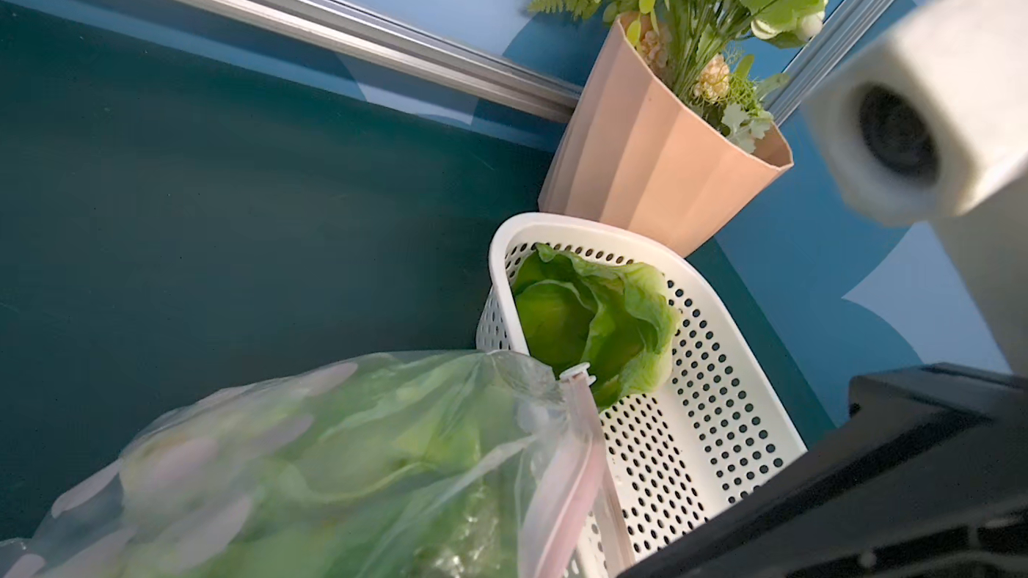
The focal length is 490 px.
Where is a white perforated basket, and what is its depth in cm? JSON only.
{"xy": [708, 414], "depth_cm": 42.3}
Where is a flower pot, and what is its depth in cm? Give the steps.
Location: (646, 163)
Opposite edges: (573, 114), (756, 195)
Size in pixels = sqrt((756 - 573)**2 + (195 - 114)**2) = 200 px
Real size ~ 16.6 cm
Distance = focal length * real size / size in pixels = 490 * 16.6 / 200 = 40.7 cm
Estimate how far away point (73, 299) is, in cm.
25.9
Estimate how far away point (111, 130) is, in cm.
32.4
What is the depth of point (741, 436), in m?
0.400
